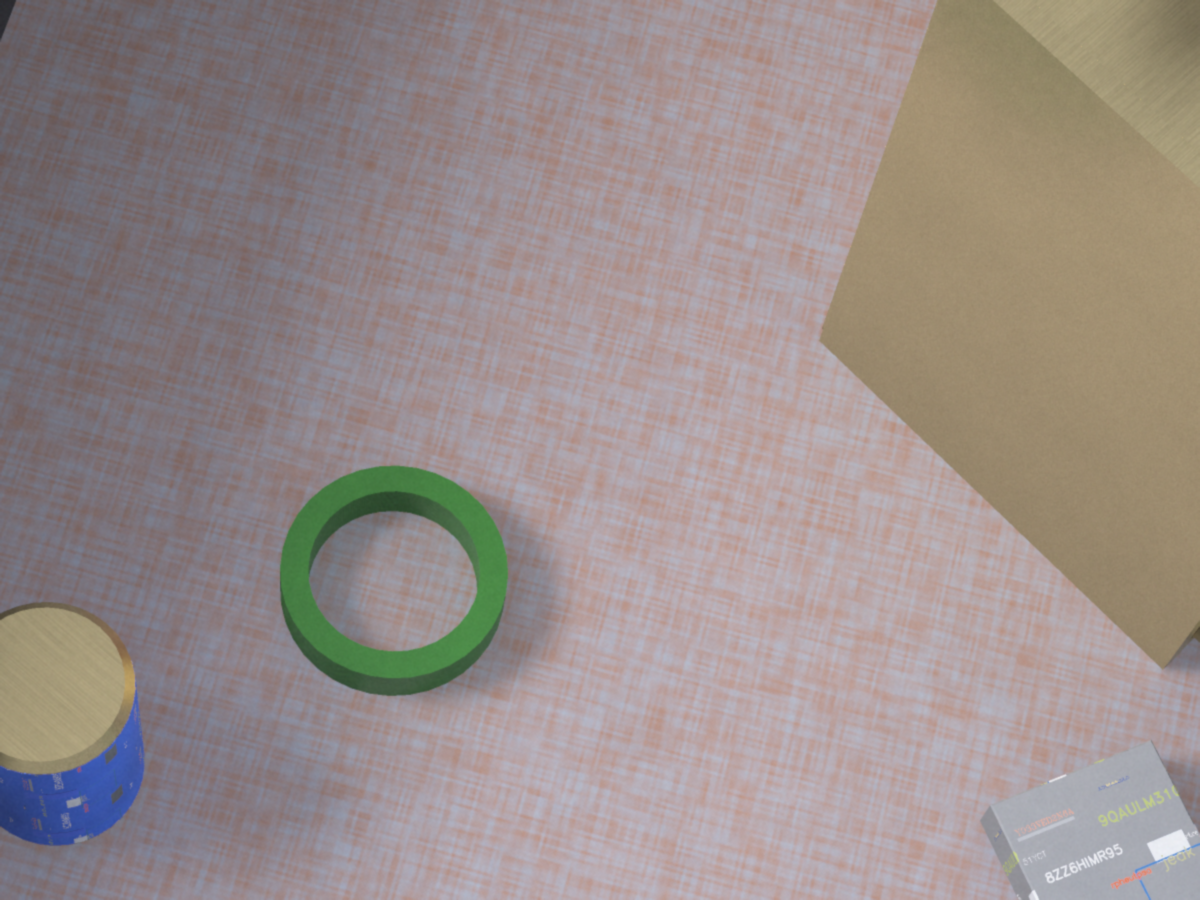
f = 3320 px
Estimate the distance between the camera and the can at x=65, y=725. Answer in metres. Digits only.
1.34

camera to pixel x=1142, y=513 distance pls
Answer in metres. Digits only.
1.42

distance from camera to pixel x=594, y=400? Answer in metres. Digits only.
1.54

